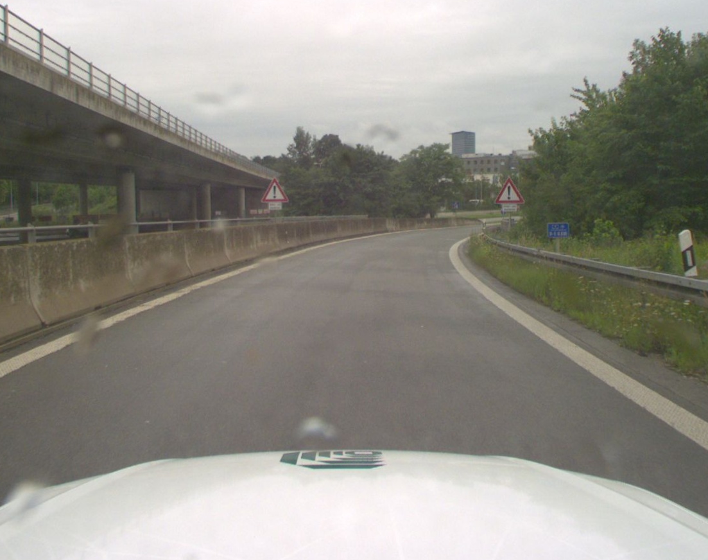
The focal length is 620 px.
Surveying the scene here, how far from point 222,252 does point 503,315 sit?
29.4ft

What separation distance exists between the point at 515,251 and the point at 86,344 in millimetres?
12038

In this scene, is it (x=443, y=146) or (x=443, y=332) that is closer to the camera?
(x=443, y=332)

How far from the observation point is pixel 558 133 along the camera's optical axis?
85.6 feet

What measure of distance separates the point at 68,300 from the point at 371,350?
432cm

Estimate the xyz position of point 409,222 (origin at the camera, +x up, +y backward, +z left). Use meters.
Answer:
(5.04, -54.38, -4.75)

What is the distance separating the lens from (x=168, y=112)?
35.4m

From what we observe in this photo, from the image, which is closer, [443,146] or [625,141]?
[625,141]

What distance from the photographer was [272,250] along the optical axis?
21.0m

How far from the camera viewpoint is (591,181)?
73.0ft

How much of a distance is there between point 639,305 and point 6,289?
8.17 meters

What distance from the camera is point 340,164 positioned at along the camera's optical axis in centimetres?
5109

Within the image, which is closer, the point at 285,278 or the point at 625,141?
the point at 285,278

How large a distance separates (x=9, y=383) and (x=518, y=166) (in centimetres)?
2437

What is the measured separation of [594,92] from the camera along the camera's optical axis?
2682cm

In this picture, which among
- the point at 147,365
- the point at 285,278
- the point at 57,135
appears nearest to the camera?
the point at 147,365

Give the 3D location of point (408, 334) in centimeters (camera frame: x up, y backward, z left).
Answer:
(-65, -784, -65)

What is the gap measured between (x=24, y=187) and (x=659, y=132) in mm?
55359

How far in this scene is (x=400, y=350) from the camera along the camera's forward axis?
697cm

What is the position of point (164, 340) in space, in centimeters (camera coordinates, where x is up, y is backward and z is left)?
(-67, -722, 221)

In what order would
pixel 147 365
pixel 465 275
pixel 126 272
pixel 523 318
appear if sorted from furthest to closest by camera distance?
pixel 465 275
pixel 126 272
pixel 523 318
pixel 147 365

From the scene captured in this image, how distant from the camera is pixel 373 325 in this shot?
8342 mm

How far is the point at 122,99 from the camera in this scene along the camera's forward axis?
26042mm
